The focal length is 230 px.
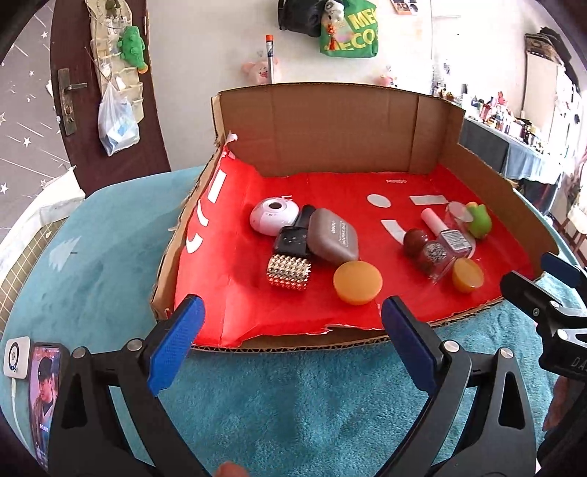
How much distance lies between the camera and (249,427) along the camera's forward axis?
103 millimetres

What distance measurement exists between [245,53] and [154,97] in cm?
60.3

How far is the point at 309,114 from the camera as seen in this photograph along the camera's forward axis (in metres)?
0.275

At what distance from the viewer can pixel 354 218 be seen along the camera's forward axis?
24.9 centimetres

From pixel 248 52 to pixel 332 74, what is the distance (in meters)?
0.497

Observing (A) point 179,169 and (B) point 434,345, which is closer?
(B) point 434,345

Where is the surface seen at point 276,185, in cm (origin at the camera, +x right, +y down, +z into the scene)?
(-2.1, -7.0, 31.4)

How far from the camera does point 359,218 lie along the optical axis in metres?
0.249

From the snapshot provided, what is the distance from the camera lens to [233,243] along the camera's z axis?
0.665 feet

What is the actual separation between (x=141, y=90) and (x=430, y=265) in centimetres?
132.2

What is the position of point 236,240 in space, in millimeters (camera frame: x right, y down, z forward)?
(-51, 6, 207)

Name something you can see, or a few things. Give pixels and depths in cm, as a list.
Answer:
- white round gadget (273, 216): 21.7 cm
- cardboard tray (330, 121): 28.2 cm
- teal blanket (294, 396): 12.0 cm
- orange disc (358, 283): 16.4 cm
- black case (292, 245): 19.1 cm
- red liner (257, 312): 16.5 cm

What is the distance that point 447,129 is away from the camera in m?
0.280

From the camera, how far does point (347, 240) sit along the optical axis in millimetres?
189

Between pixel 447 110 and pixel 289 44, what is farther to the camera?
pixel 289 44

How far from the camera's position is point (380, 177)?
1.072ft

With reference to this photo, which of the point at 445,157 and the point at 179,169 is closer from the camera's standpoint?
the point at 445,157

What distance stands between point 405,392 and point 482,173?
0.963 feet
